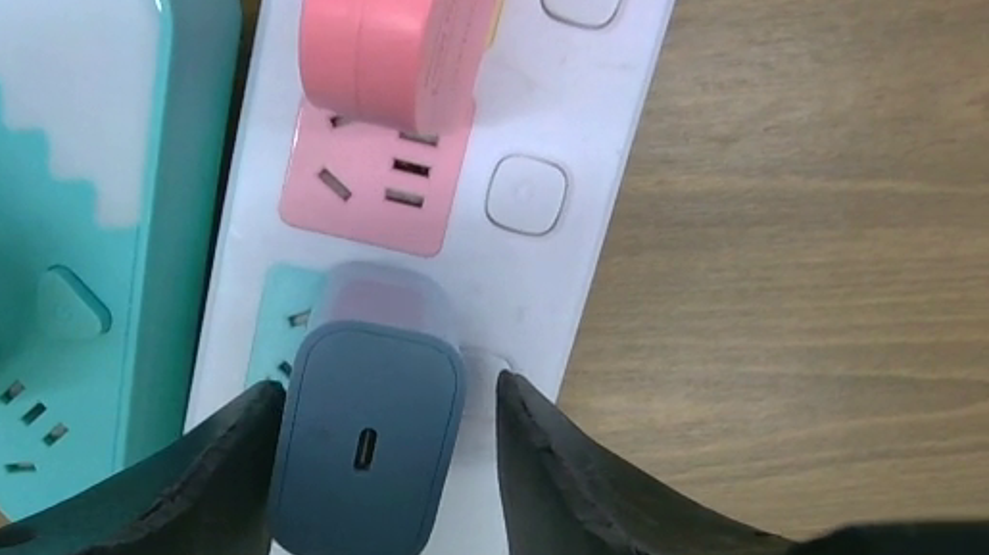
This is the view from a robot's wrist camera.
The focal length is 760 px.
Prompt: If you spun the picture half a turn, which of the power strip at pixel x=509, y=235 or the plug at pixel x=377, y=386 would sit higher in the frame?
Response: the plug

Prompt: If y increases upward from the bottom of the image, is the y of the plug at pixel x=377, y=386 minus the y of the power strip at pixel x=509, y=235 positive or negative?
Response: negative

